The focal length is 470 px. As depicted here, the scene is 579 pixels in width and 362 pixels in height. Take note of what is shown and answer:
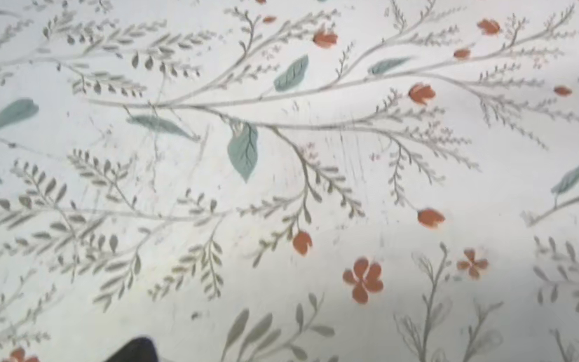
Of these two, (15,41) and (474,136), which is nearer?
(474,136)

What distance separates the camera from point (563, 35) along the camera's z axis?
0.852 ft

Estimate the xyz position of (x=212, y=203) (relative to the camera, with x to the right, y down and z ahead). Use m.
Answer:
(-0.032, 0.008, 0.235)

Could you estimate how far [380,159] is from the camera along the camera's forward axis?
23.3 cm

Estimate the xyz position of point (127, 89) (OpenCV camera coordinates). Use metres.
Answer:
(-0.087, -0.050, 0.288)

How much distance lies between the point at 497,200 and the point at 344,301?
81mm

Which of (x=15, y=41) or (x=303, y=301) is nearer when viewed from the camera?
(x=303, y=301)

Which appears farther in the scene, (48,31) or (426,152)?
(48,31)

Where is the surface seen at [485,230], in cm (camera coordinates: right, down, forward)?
(8.7, 2.1, 20.2)

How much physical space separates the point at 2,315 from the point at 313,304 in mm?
119

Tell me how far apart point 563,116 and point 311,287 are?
0.15 metres

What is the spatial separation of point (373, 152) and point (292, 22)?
4.52 inches

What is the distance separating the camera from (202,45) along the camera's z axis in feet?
0.99

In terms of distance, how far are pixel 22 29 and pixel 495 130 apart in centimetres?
29.9

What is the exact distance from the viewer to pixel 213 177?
0.24m

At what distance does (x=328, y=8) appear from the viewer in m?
0.31

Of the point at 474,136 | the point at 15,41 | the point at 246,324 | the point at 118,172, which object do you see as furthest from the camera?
the point at 15,41

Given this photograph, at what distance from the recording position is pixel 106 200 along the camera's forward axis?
0.25 meters

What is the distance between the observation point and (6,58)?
31.8 cm

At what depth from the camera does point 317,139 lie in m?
0.25

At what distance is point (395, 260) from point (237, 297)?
0.06m

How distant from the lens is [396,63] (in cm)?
26.8

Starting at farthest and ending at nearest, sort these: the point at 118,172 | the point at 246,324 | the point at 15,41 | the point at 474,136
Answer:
the point at 15,41 → the point at 118,172 → the point at 474,136 → the point at 246,324
